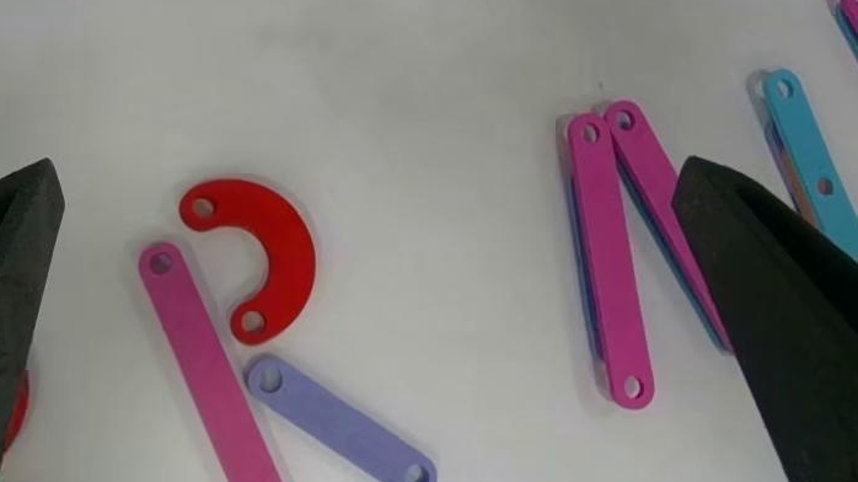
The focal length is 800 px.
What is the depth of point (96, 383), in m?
0.306
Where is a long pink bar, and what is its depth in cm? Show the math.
Pixel: (595, 181)
Opposite edges: (582, 114), (633, 408)
Apparent size = √((633 − 582)² + (408 − 114)²) = 298 px
Physical size ≈ 13.0 cm
Depth = focal length × physical size / apparent size = 800 × 13.0 / 298 = 34.9 cm
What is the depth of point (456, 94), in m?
0.358
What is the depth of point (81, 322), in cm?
30.9
